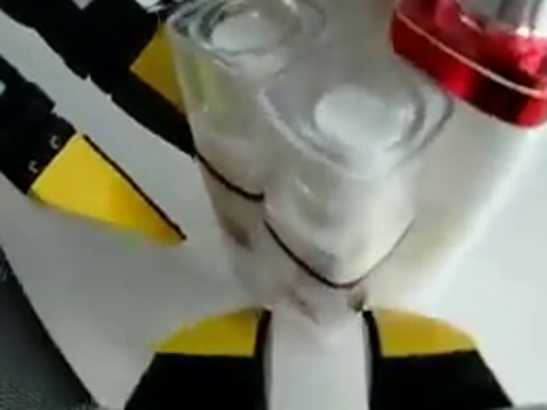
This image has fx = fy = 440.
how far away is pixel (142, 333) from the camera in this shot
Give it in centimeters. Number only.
17.1
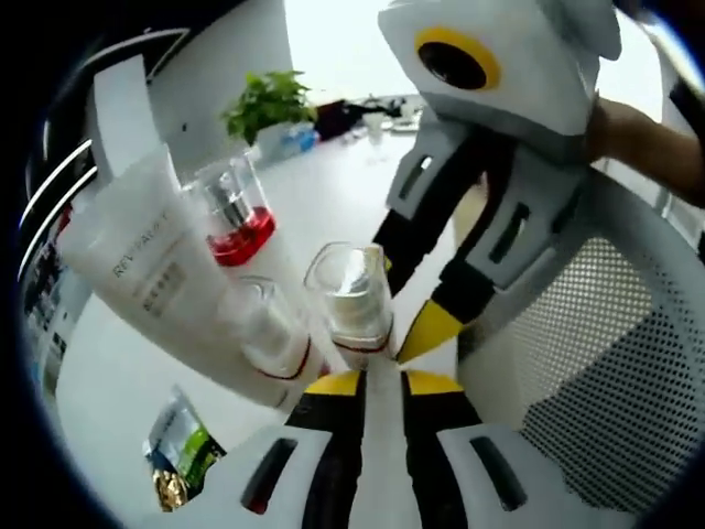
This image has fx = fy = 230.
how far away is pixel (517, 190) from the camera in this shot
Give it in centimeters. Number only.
7.6
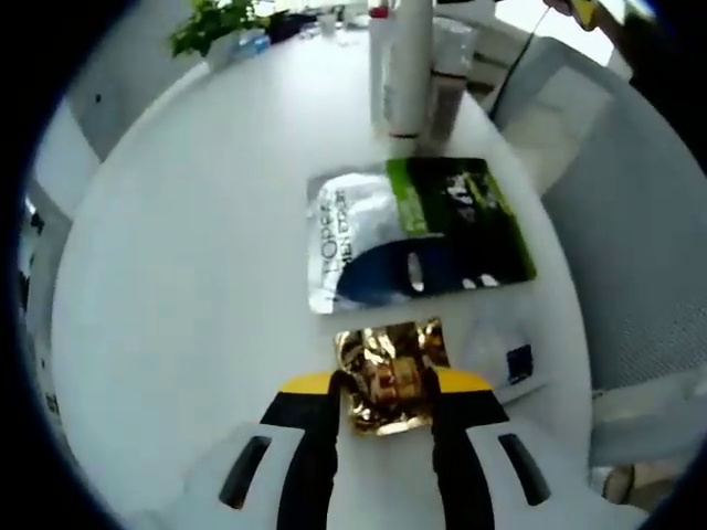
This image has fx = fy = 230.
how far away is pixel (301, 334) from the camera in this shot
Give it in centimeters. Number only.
13.1
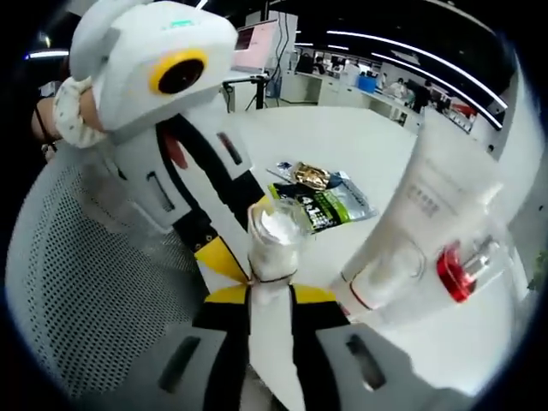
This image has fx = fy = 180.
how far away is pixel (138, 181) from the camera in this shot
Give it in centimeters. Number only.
8.3
